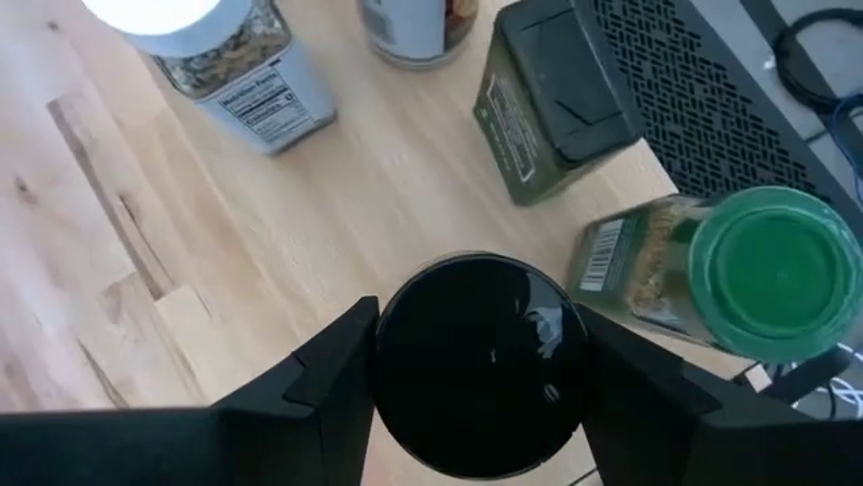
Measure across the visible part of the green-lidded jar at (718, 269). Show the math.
Real span ≈ 4.1 cm
Opposite edges: (698, 342), (741, 190)
Span in pixels = √((741 − 698)² + (342 − 190)²) = 158 px
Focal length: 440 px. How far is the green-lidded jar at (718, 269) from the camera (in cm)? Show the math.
Distance = focal length × real span ÷ span in pixels = 440 × 4.1 ÷ 158 = 11.4 cm
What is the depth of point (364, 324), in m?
0.09
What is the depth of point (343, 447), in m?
0.07
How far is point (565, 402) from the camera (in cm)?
8.7
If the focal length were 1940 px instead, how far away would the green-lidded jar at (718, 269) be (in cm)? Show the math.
Distance = focal length × real span ÷ span in pixels = 1940 × 4.1 ÷ 158 = 50.3 cm
